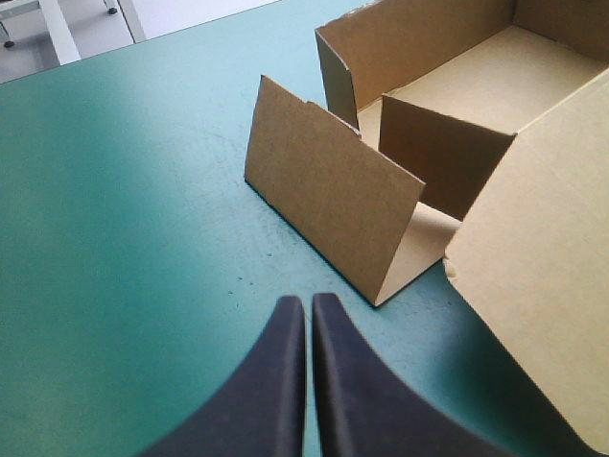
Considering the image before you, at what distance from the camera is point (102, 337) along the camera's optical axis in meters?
0.35

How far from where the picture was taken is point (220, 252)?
0.39 meters

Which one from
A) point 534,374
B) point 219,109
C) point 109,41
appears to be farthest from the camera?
point 109,41

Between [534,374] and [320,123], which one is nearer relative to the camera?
[534,374]

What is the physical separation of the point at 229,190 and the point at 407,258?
17.3 cm

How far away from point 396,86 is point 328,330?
443 mm

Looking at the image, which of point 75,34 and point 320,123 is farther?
point 75,34

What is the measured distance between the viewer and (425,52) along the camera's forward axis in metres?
0.49

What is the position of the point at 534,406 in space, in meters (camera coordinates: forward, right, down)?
(0.289, 0.136, 0.105)

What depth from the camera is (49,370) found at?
0.34 m

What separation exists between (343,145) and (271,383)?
0.882 feet

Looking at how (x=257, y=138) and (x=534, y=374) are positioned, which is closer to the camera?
(x=534, y=374)

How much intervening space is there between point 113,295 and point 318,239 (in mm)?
165

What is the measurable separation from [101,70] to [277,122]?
340mm

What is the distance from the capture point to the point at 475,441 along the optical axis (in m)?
0.06

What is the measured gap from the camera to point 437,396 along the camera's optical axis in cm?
29.8

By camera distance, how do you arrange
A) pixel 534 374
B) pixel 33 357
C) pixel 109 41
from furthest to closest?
1. pixel 109 41
2. pixel 33 357
3. pixel 534 374

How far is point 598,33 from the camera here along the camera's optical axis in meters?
0.48

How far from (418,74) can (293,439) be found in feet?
1.61

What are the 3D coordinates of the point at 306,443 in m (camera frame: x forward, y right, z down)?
(0.288, 0.001, 0.126)

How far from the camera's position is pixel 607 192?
0.20 m

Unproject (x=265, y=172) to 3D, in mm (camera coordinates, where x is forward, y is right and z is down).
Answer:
(414, -35, -49)

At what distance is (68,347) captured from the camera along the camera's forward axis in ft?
1.14
